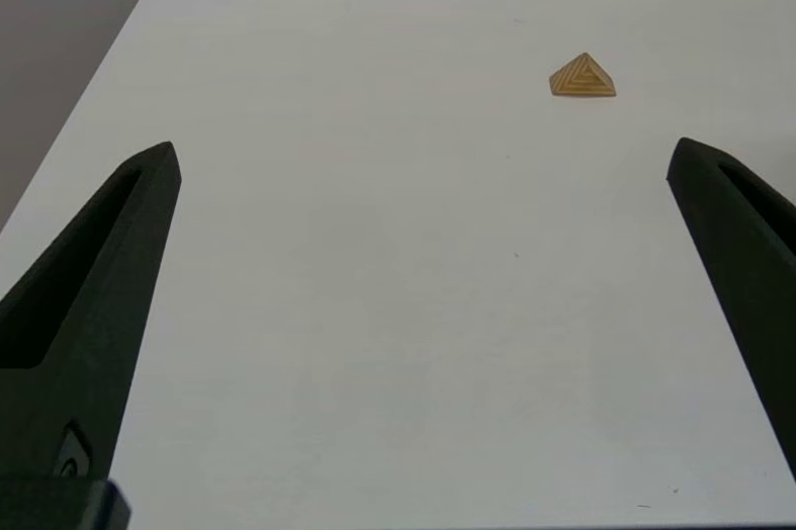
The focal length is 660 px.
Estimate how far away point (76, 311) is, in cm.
8.1
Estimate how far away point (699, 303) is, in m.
0.348
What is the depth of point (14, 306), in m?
0.079
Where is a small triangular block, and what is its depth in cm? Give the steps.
Location: (581, 80)
Edges: (551, 74), (608, 74)
Apparent size = 608 - 551 = 57 px
Physical size ~ 4.2 cm
Depth = focal length * physical size / apparent size = 660 * 4.2 / 57 = 48.6 cm
